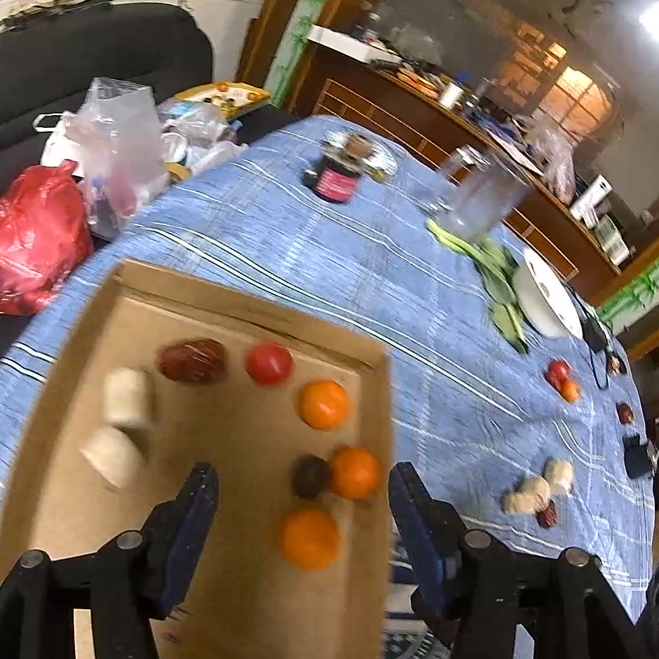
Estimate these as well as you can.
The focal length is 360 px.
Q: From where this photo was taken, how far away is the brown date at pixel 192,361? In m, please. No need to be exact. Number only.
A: 0.21
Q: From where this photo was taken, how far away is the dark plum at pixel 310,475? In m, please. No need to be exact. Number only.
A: 0.21
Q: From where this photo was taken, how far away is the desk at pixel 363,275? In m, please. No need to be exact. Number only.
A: 0.32
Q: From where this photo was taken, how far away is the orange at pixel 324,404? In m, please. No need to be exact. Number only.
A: 0.23
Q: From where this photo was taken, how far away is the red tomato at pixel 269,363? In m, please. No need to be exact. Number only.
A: 0.23
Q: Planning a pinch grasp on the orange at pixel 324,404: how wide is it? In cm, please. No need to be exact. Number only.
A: 4
